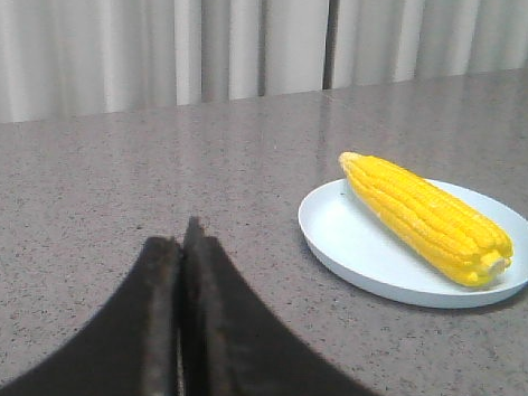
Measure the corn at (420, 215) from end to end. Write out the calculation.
Real span: about 17.2 cm
Edge pixels: (339, 161), (503, 271)
Span in the image = sqrt((503 - 339)^2 + (271 - 161)^2) = 197 px
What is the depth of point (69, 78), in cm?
80.2
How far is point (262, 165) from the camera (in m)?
0.616
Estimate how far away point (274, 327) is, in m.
0.083
